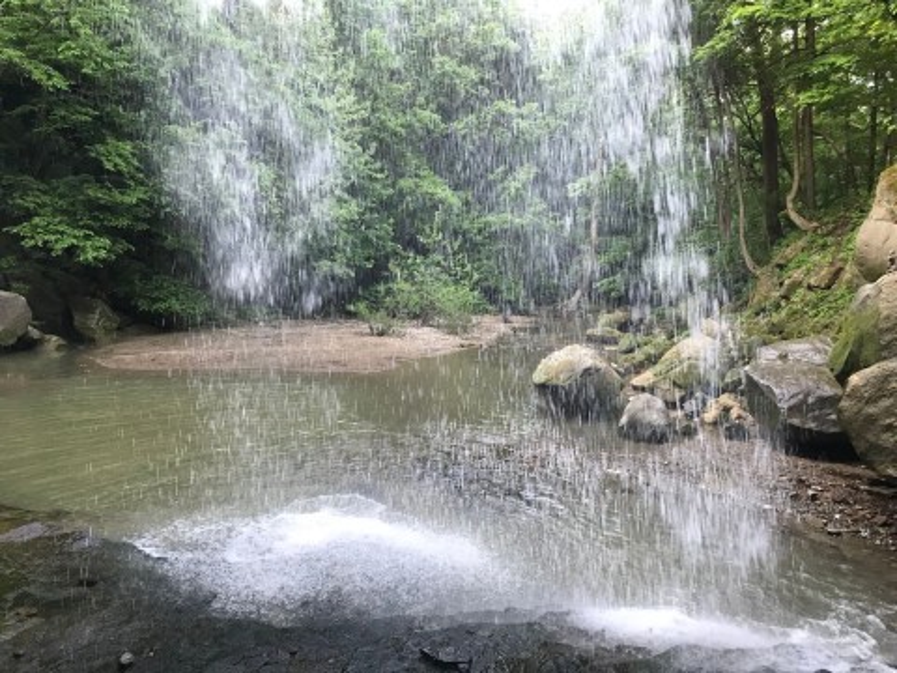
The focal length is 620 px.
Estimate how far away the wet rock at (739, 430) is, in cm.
827.3
